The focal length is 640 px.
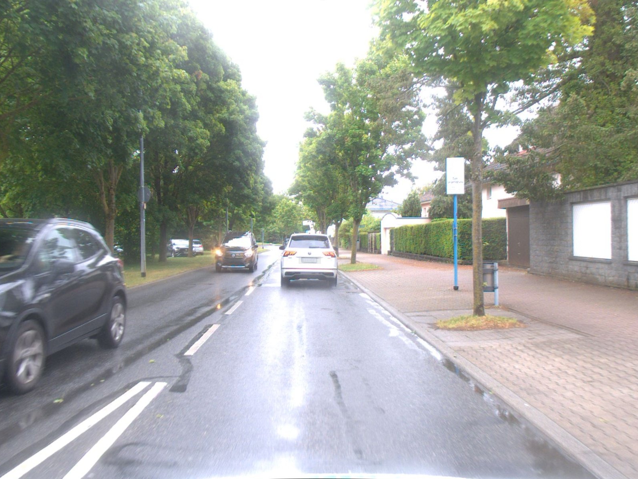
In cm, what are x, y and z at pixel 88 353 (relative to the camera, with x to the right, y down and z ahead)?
(-281, 132, 785)

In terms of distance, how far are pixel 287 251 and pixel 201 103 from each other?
41.8 feet

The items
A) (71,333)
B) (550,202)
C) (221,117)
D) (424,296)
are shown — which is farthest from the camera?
(221,117)

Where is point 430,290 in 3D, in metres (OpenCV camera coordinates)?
(2.92, 1.27, 16.87)

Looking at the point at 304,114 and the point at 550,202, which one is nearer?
the point at 550,202

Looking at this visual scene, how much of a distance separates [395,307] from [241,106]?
2312cm

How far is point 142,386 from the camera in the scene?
6.42 metres

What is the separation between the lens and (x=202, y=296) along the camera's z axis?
1644 centimetres

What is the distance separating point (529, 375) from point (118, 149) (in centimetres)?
1884

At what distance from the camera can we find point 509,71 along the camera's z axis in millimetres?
10645

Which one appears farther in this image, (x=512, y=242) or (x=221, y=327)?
(x=512, y=242)

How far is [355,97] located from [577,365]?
2809 centimetres

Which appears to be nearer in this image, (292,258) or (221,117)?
(292,258)

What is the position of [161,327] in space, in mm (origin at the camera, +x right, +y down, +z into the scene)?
(-2547, 1357, 10405)

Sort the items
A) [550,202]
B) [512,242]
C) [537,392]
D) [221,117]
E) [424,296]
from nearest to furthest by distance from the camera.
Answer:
[537,392], [424,296], [550,202], [512,242], [221,117]

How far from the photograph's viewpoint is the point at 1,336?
20.0 ft

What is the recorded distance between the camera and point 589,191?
55.1 ft

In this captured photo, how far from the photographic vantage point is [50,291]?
668 centimetres

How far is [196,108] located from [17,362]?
83.6ft

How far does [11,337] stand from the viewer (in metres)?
6.14

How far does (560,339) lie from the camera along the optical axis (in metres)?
8.86

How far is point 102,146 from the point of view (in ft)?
70.8

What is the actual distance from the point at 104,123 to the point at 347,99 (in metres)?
16.3
